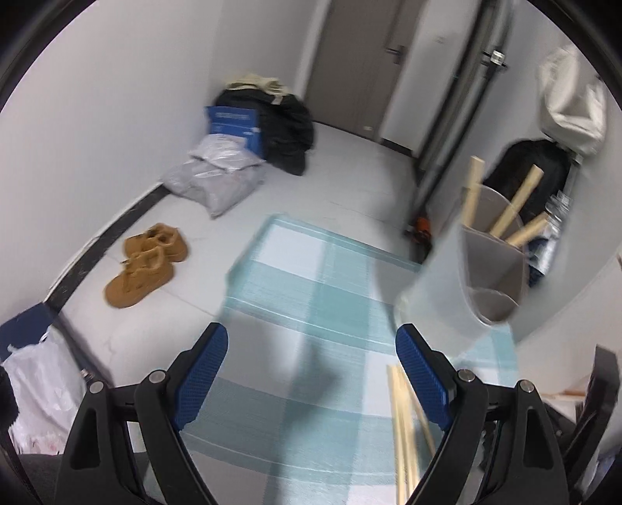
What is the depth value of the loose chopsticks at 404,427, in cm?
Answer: 18.4 centimeters
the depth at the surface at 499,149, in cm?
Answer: 59.9 centimeters
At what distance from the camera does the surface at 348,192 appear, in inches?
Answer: 51.2 inches
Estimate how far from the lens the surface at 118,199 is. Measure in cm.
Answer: 67.2 centimeters
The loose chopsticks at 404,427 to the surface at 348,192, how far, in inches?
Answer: 49.6 inches
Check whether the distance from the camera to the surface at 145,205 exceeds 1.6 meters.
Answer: Nope
